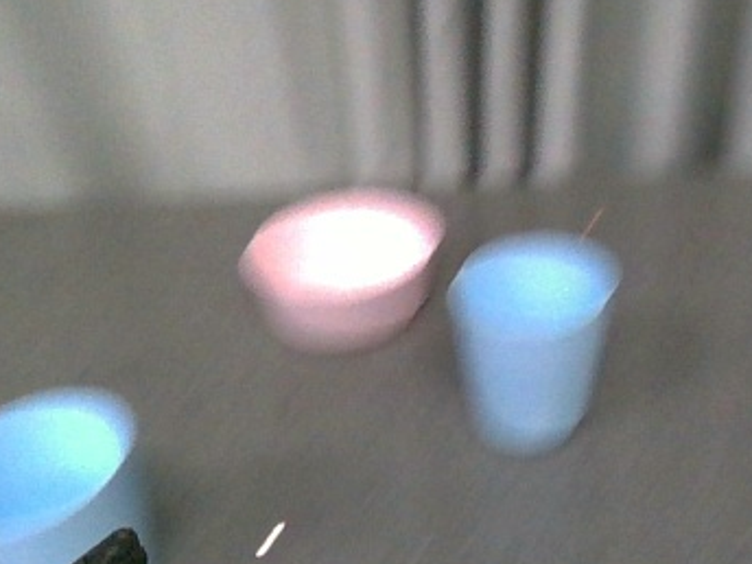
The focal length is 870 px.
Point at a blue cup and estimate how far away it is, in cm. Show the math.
Location: (530, 298)
Opposite edges: (452, 322), (599, 357)
Size in pixels = sqrt((599 - 452)**2 + (357 - 322)**2) = 151 px
Physical size ~ 7.3 cm
Distance = focal length * physical size / size in pixels = 870 * 7.3 / 151 = 42.1 cm
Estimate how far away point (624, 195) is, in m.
0.67
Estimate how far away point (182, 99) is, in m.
0.68
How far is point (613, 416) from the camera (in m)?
0.46
